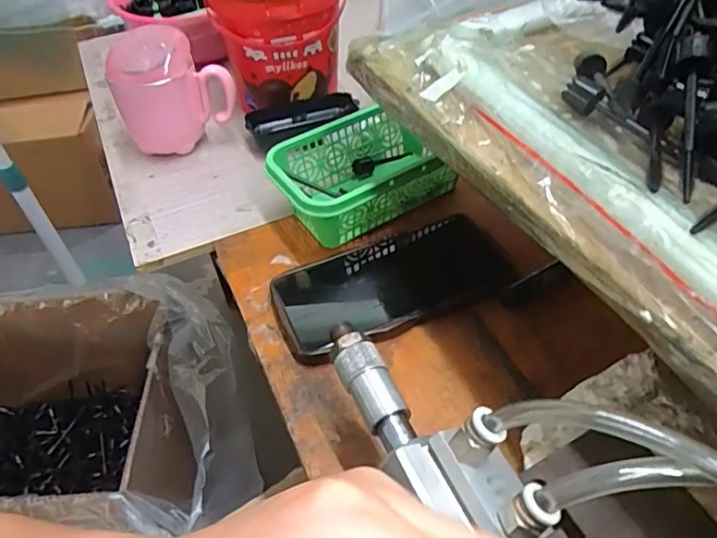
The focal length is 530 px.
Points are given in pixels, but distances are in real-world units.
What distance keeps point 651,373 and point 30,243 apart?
1.63m

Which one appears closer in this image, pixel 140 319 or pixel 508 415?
pixel 508 415

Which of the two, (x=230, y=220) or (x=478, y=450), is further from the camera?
(x=230, y=220)

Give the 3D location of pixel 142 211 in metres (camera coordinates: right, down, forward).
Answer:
(-0.191, -0.051, 0.463)

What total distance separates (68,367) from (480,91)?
82.8 cm

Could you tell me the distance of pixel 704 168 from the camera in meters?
0.25

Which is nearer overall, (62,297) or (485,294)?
(485,294)

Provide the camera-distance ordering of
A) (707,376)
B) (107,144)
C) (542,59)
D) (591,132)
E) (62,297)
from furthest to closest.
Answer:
(62,297) → (107,144) → (542,59) → (591,132) → (707,376)

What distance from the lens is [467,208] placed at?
1.432 ft

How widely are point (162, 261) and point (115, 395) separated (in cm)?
58.9

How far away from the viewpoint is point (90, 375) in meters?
0.87

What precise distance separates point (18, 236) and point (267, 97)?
1.33 meters

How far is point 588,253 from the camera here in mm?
218

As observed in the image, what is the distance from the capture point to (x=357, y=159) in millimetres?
469

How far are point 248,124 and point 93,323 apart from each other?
17.41 inches

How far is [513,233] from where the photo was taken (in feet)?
1.33

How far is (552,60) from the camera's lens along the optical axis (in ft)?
1.06

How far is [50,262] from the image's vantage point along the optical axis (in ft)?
4.57

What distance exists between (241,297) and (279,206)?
0.333ft

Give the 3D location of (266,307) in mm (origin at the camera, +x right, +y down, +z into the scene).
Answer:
(-67, 28, 382)

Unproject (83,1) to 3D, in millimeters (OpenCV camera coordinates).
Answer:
(-687, -668, 1299)

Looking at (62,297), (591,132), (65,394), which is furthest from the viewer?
(65,394)

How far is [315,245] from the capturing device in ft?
1.39
